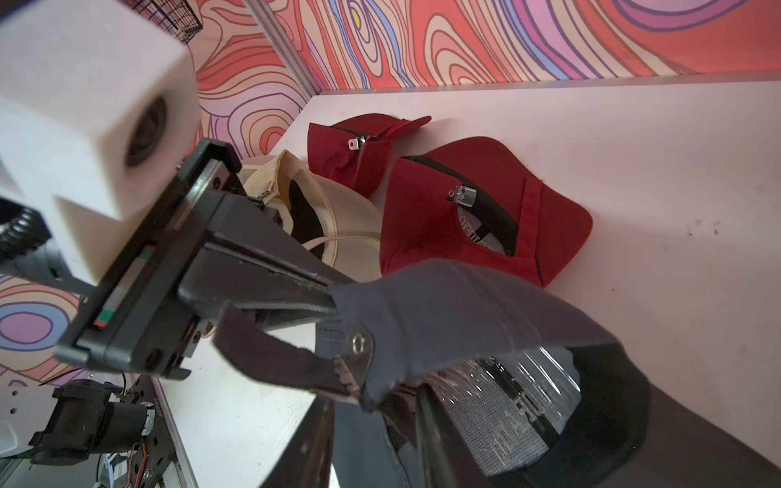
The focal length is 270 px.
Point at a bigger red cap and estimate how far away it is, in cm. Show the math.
Pixel: (541, 226)
Opposite edges: (385, 201), (591, 218)
Size in the image = √((591 − 385)² + (218 − 201)²) = 207 px
Real size ≈ 22.8 cm
Distance from the camera = focal length × real size / size in the image = 270 × 22.8 / 207 = 29.7 cm
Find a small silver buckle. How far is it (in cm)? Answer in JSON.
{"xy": [462, 195], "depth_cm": 32.0}
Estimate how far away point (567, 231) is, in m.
0.295
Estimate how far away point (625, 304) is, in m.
0.255
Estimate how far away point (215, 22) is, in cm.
62.4
